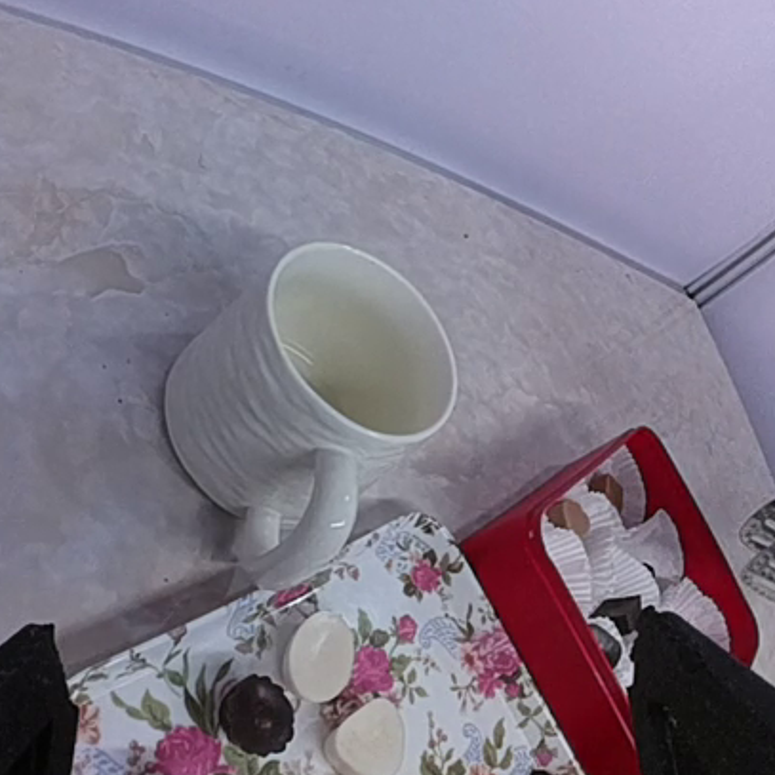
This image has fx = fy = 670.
**Question:** Which sideways direction, as seen in the image, moves the gripper away from the red box at [543, 621]?
**Answer:** Left

**Question:** Does steering the gripper right carry it toward the floral tray at [435, 650]? Yes or no?
**Answer:** Yes

**Question:** Does the gripper overshoot the red box at [543, 621] with its fingertips when it advances 9 cm in its pointing direction? Yes or no?
**Answer:** No

